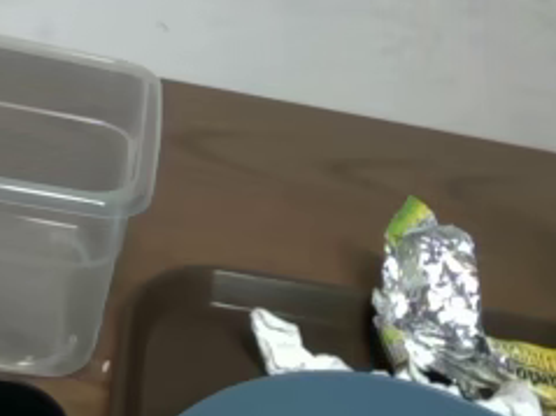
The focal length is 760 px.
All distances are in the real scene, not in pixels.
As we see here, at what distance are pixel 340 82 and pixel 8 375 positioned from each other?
401 mm

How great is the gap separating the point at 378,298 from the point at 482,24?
0.326 metres

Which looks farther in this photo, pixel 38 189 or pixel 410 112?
pixel 410 112

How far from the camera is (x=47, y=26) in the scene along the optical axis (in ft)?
1.887

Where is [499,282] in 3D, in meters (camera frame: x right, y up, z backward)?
(0.137, -0.047, -0.483)

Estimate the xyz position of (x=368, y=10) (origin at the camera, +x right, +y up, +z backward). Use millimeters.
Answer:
(70, 156, -603)

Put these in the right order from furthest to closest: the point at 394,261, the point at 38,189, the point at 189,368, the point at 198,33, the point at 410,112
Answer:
the point at 410,112, the point at 198,33, the point at 394,261, the point at 189,368, the point at 38,189

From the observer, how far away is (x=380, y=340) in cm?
37.4

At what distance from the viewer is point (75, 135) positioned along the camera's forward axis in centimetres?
37.4

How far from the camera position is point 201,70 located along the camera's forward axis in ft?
2.000

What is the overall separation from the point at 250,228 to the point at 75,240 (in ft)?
0.637

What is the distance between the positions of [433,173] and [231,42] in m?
0.189

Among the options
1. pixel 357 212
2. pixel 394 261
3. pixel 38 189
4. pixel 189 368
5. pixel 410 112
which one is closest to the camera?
pixel 38 189

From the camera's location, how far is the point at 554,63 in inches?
25.46

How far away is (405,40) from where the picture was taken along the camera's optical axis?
0.620 metres

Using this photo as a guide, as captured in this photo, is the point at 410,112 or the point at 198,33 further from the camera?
the point at 410,112

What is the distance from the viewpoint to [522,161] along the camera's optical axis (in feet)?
2.168

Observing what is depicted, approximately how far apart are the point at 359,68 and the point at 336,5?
5.7cm

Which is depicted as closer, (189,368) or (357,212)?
(189,368)

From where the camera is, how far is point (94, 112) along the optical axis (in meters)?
0.371

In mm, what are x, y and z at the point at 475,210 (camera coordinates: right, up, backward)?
(142, -2, -560)

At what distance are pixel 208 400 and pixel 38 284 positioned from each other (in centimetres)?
8.0

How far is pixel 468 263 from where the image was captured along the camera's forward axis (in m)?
0.386
